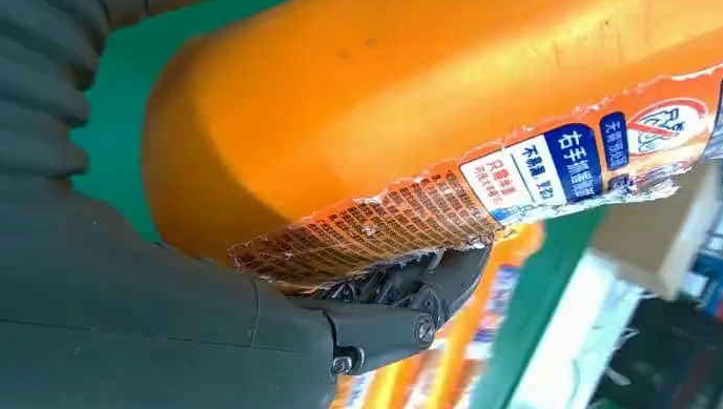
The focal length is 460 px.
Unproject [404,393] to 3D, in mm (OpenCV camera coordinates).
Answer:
(39, 172, 411)

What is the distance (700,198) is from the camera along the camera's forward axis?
0.652 meters

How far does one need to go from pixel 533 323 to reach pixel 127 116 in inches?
25.06

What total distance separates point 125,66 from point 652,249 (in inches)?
28.32

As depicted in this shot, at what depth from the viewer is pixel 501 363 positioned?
0.657 metres

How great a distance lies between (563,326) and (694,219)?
0.869ft

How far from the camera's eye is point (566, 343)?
76.3cm

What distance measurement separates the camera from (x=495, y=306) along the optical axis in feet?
1.410

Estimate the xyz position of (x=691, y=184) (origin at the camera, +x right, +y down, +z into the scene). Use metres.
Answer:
(0.503, -0.030, 0.651)

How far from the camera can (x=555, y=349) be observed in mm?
745

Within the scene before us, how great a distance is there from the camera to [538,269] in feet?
2.061

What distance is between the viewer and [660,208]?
2.187ft

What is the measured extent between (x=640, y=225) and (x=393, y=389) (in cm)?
50.9

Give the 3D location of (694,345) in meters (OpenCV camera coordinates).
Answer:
(1.208, 0.513, 1.553)

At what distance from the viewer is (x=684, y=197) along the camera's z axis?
0.651 metres

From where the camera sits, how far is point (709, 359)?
4.963 ft
